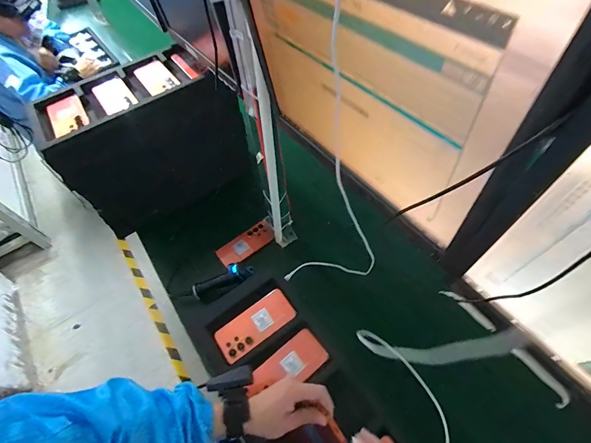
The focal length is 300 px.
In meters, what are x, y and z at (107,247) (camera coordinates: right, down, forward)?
(-1.117, 0.151, 1.800)

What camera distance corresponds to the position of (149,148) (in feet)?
2.641

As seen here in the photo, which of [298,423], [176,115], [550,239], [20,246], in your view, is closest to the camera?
[550,239]

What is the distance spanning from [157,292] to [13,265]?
860 mm

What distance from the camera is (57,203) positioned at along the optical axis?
187.4 centimetres

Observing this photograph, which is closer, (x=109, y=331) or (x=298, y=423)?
(x=298, y=423)

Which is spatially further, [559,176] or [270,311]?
[270,311]

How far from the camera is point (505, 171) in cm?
22.2

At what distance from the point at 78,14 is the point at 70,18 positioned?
0.055 meters

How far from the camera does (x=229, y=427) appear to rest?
1.382ft

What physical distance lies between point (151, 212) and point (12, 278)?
1.411 meters

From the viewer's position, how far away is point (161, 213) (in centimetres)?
93.6

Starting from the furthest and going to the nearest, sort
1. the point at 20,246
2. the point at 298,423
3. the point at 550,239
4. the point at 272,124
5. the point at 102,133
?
the point at 20,246
the point at 102,133
the point at 272,124
the point at 298,423
the point at 550,239

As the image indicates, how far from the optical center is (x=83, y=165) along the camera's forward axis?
0.738 m

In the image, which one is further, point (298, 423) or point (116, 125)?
point (116, 125)

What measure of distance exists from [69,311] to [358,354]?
159.3cm

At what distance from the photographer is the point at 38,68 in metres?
1.252

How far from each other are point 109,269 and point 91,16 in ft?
5.076

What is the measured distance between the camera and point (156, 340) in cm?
144.3

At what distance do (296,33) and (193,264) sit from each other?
2.724 ft

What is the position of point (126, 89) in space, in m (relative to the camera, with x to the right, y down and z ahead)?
(-0.492, -0.382, 0.883)

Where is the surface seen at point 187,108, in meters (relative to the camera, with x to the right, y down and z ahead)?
(-0.283, -0.295, 0.795)

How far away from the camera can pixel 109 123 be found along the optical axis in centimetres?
70.6
